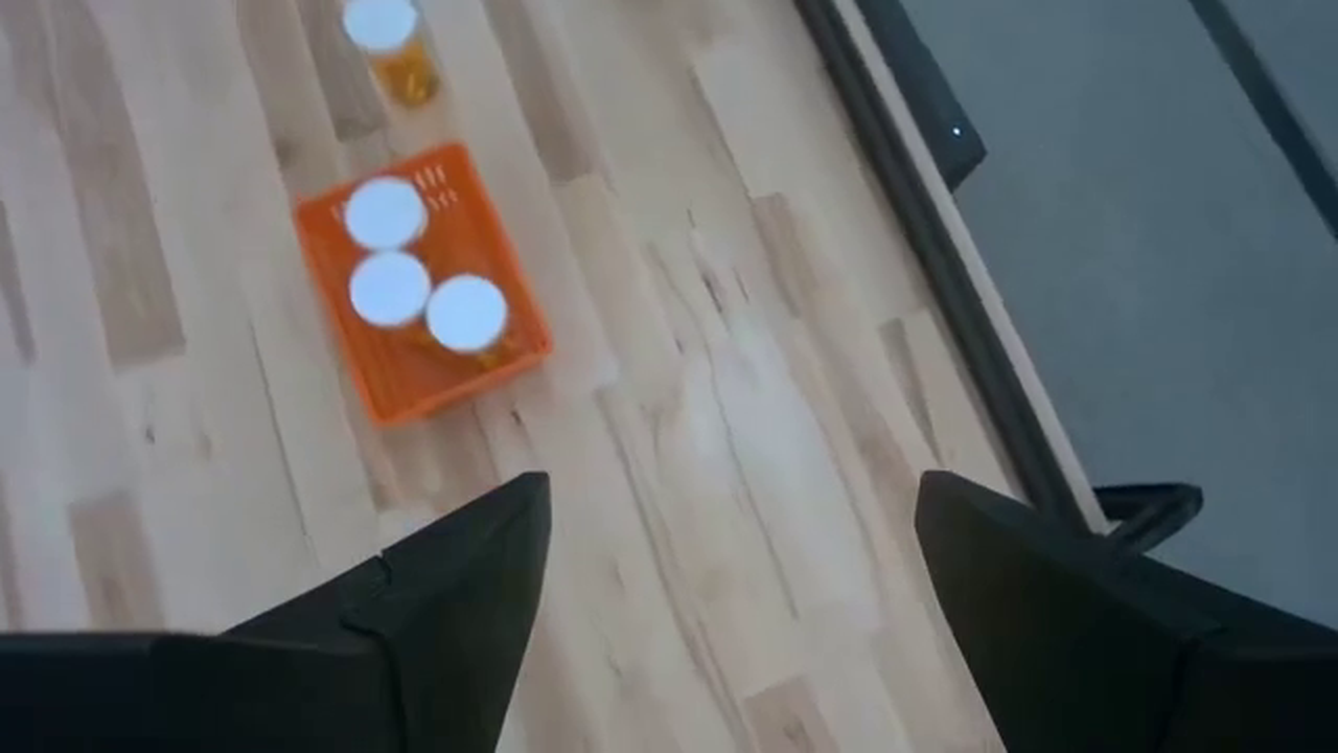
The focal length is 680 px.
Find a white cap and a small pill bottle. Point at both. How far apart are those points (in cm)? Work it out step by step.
White cap: at (467, 304), depth: about 38.8 cm
Small pill bottle: at (383, 210), depth: about 39.8 cm
Difference across the image: about 7.7 cm
Depth difference = 39.8 - 38.8 = 1.0 cm
Distance = sqrt(difference across the image^2 + depth difference^2) = sqrt(7.7^2 + 1.0^2) = 7.8 cm
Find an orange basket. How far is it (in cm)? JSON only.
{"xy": [414, 377], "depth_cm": 44.5}
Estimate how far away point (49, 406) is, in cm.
43.2
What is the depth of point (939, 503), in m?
0.10
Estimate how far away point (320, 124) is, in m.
0.48
